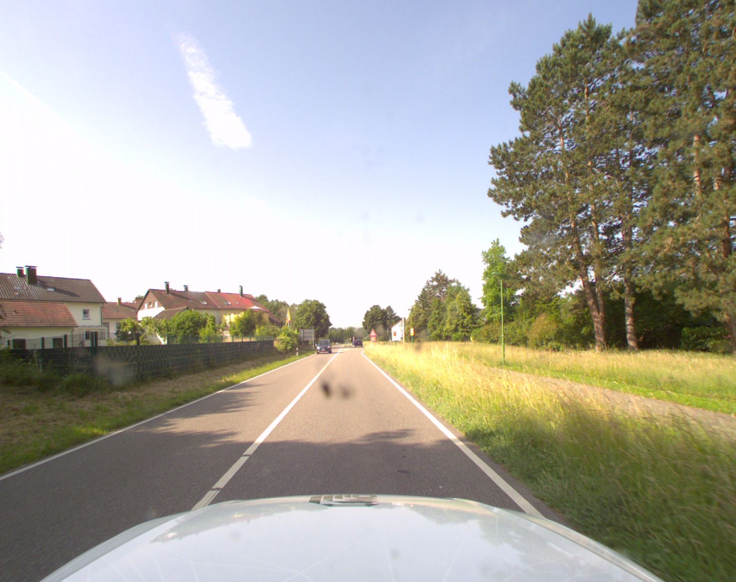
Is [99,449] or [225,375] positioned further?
[225,375]

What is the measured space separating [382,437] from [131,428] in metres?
5.10

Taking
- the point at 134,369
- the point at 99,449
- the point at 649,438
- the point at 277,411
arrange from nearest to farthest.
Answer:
the point at 649,438
the point at 99,449
the point at 277,411
the point at 134,369

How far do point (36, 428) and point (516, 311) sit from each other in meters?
74.4

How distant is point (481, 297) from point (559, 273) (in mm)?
54355

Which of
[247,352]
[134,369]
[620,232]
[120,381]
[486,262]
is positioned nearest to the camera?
[120,381]

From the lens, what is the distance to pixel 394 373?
716 inches

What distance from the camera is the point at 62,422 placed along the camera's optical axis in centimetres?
815

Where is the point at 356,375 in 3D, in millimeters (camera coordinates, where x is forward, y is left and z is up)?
(18254, 598, -3764)

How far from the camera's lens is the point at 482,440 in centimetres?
606

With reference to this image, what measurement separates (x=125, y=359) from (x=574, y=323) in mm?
34620

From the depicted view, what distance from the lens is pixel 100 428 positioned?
7663 mm

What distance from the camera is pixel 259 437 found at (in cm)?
640

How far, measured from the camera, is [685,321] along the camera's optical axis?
3018 centimetres

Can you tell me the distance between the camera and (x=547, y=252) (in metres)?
28.3

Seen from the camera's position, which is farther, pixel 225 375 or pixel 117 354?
pixel 225 375

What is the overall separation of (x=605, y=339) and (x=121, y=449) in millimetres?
27885

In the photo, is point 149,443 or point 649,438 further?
point 149,443

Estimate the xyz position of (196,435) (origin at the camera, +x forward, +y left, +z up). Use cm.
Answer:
(668, 296, -244)

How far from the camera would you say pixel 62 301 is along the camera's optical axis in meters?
50.2

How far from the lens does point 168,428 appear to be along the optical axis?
7.57 m

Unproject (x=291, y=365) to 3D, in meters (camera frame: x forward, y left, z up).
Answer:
(27.99, 5.42, -5.17)

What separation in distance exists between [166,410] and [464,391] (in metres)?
7.38
